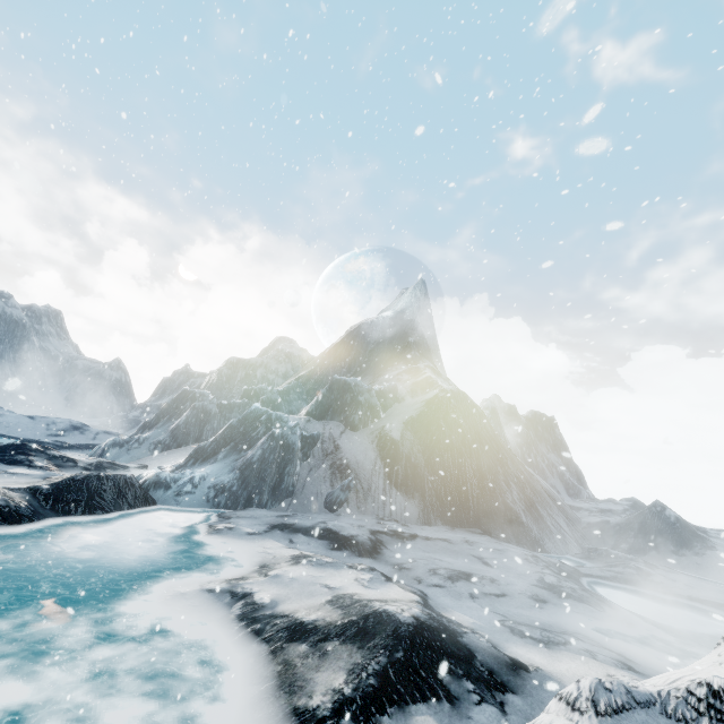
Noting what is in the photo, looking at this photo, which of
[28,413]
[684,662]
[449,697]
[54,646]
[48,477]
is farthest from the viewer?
[28,413]

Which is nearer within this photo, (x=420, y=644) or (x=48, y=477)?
(x=420, y=644)

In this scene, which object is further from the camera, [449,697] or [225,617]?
[225,617]

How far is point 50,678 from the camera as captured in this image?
513cm

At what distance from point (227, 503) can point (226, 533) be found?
554 cm

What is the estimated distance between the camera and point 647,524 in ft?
87.1

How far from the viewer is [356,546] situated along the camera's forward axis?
13555 millimetres

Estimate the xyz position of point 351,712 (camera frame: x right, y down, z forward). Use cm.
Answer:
(-14, 467, 483)

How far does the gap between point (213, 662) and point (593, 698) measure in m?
5.58

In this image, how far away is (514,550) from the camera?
57.3 ft

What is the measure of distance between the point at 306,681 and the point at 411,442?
21744 millimetres

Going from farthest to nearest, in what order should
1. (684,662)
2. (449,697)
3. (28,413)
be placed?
(28,413) → (684,662) → (449,697)

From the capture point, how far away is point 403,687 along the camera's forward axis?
5.36 m

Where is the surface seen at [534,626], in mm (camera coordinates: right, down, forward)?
(4311, 6601, 9047)

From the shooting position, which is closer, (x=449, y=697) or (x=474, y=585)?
(x=449, y=697)

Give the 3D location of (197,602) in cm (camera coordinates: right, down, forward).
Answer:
(-350, 510, 769)

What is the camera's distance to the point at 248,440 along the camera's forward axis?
2319 cm

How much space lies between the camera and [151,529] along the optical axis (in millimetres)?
13672

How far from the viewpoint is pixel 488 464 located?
25.9 m

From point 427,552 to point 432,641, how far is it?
9.73 metres

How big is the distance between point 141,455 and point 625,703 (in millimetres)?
32006

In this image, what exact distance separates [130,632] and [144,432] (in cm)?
3011

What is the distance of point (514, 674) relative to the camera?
20.4ft
